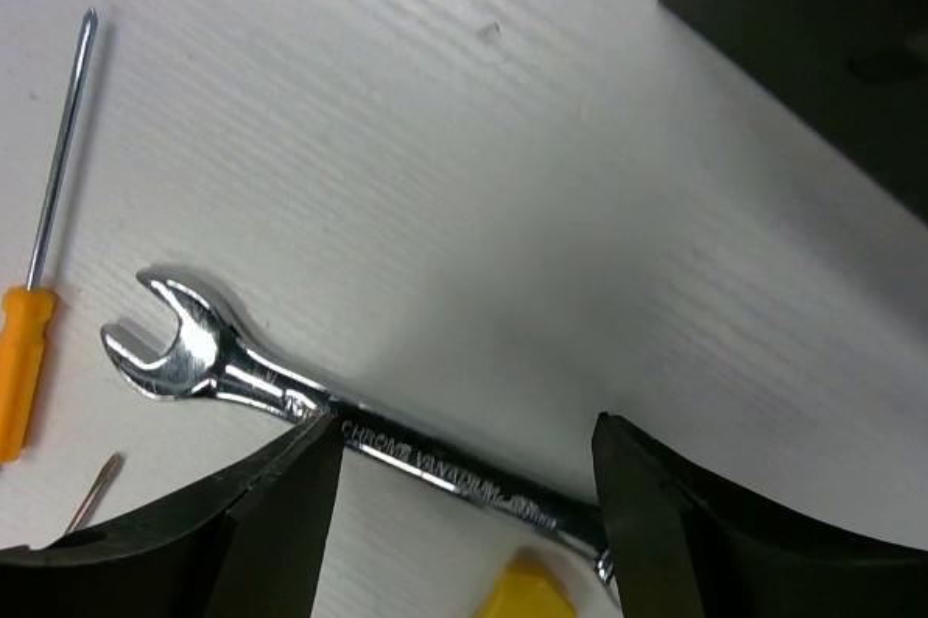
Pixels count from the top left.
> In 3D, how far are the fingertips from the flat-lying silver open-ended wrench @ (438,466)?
The gap is 1.3 cm.
